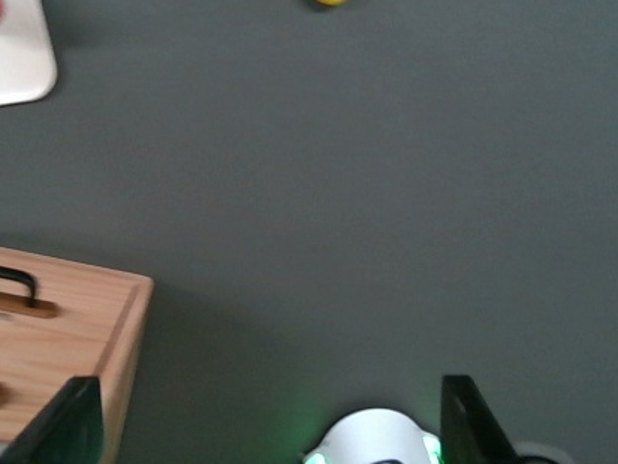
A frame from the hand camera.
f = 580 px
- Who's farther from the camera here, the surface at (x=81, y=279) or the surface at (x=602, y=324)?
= surface at (x=602, y=324)
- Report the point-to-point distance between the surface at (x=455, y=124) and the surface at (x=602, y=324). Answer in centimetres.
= 35.7
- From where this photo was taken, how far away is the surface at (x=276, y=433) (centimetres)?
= 78.2
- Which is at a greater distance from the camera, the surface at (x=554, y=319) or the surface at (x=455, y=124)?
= surface at (x=554, y=319)
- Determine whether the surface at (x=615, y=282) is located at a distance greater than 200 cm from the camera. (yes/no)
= No
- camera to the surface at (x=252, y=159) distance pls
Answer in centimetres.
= 65.7
